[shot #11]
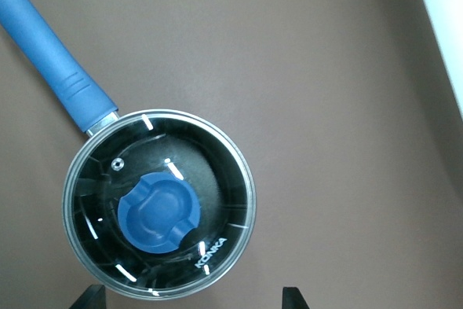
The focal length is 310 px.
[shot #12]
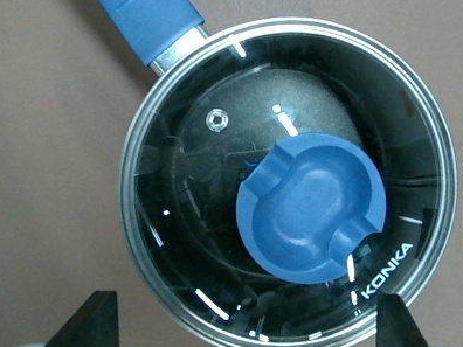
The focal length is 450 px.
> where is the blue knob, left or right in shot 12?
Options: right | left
right
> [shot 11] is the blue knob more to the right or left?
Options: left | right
left
